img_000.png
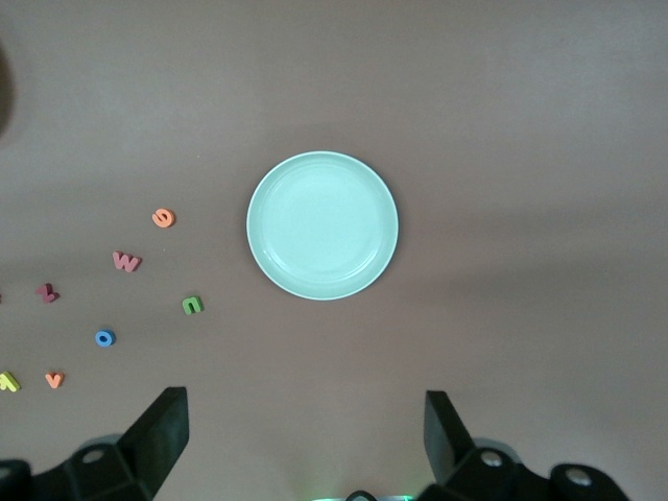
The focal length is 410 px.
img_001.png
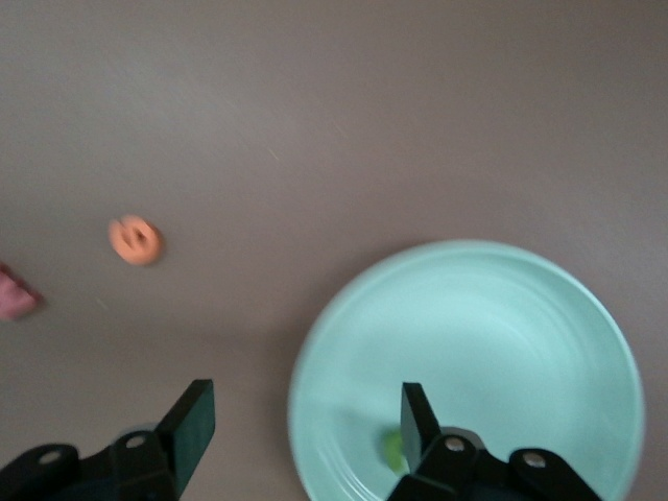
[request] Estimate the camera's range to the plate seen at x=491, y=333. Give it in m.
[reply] 0.24
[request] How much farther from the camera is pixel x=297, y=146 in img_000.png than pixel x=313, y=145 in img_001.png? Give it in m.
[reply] 0.28
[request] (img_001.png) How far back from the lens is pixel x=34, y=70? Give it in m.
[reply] 0.24
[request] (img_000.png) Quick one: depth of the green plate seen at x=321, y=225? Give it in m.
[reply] 0.55
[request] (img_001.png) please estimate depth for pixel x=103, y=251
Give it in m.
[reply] 0.25
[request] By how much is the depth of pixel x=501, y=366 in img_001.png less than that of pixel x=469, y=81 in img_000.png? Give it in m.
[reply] 0.26
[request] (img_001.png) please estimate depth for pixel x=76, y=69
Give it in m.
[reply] 0.24
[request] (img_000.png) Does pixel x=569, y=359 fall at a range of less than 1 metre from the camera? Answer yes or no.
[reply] yes
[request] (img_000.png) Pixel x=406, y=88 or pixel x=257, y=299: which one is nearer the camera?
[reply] pixel x=406, y=88
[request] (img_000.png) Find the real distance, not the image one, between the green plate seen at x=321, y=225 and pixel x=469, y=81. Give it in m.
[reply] 0.26
